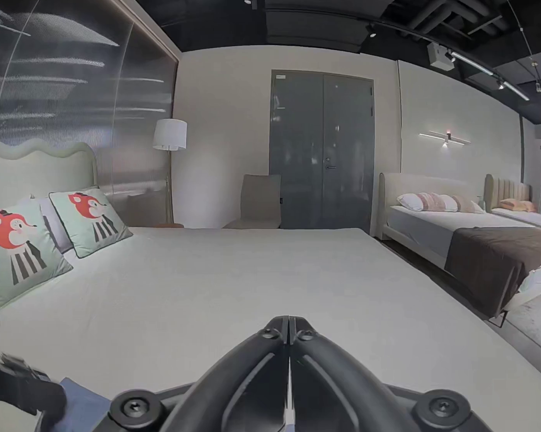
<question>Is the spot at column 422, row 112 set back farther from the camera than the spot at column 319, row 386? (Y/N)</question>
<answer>Y</answer>
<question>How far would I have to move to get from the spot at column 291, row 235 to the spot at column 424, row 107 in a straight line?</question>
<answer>3.15 m</answer>
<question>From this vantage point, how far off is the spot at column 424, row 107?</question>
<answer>2.55 m</answer>
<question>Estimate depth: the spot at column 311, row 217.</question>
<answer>2.95 m</answer>
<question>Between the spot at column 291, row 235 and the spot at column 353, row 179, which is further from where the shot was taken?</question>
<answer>the spot at column 353, row 179</answer>
